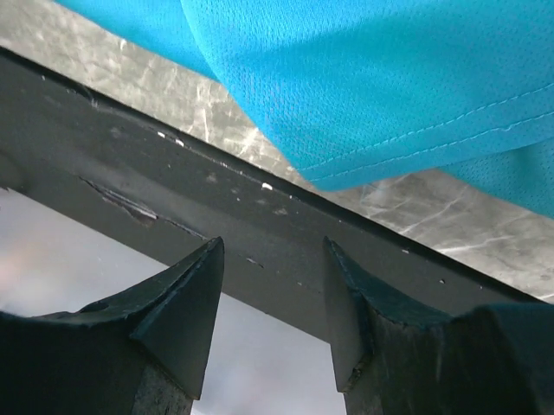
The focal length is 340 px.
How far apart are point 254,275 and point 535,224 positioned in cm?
15.8

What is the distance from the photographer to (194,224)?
218mm

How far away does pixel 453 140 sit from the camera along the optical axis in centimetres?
10.7

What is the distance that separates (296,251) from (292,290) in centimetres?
3.9

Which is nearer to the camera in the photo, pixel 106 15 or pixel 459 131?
pixel 459 131

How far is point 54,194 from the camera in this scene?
250 millimetres

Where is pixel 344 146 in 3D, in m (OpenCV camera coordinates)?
(0.021, -0.021, 0.120)

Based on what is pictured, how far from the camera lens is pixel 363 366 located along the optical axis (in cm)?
7.2

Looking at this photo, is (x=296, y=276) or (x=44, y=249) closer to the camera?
(x=296, y=276)

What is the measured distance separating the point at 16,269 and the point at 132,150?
10.08 inches

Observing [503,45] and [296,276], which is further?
[296,276]

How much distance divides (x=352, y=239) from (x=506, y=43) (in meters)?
0.113

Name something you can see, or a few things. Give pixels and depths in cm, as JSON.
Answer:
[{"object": "rail", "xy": [173, 190], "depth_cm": 20.4}]

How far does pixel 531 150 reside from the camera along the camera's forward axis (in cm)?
11.0

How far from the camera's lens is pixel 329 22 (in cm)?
9.3

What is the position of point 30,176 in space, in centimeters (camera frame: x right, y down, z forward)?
(-18.5, -2.1, 24.6)

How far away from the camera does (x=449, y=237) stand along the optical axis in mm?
161

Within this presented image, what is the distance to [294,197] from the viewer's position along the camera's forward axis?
0.177m
